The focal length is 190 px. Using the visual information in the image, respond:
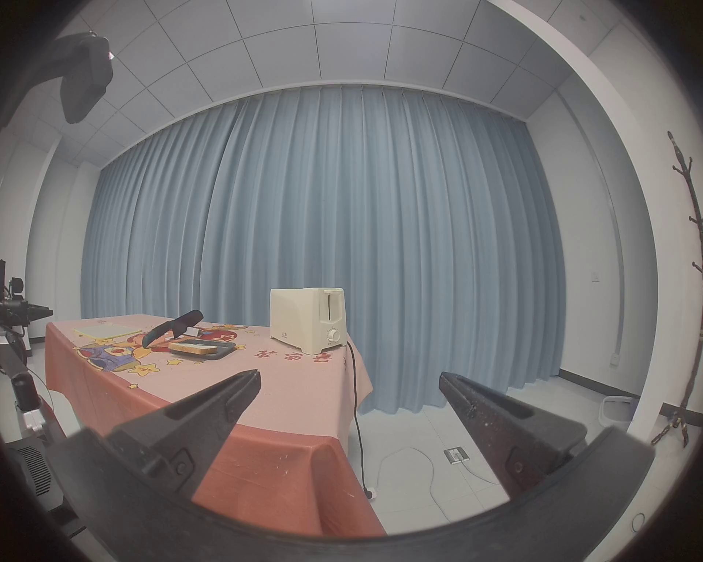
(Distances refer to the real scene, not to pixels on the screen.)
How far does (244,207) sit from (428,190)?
1333 mm

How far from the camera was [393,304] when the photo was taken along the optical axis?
47.40 inches

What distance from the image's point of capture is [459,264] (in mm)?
1182

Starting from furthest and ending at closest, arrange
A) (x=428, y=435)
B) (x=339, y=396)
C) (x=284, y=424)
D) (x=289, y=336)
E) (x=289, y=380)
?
(x=428, y=435)
(x=289, y=336)
(x=289, y=380)
(x=339, y=396)
(x=284, y=424)

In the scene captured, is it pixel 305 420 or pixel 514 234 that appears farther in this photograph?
pixel 514 234

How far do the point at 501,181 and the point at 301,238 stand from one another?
1579 millimetres

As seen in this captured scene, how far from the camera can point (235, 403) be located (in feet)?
0.22

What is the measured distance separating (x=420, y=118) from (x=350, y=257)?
1295 millimetres

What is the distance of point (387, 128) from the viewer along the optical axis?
1181mm

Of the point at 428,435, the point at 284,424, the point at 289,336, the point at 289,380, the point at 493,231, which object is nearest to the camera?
the point at 284,424

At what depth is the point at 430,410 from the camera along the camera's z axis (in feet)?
3.88

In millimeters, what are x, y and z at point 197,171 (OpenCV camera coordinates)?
(-1339, -954, 1221)

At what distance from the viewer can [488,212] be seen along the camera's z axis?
1.16 metres

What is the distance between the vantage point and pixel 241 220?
4.101 ft

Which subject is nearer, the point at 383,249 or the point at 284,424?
the point at 284,424

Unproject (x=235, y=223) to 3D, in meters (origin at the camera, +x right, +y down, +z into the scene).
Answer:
(-0.848, -0.420, 1.226)

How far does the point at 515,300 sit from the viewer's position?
3.792 ft

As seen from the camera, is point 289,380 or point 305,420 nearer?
point 305,420

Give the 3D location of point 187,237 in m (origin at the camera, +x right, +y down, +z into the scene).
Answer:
(-1.321, -0.346, 1.212)

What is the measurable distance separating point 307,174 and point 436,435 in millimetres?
1933

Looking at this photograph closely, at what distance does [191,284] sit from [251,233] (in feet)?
2.04

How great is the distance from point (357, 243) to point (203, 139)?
1.85 m

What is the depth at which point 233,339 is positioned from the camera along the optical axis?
511mm
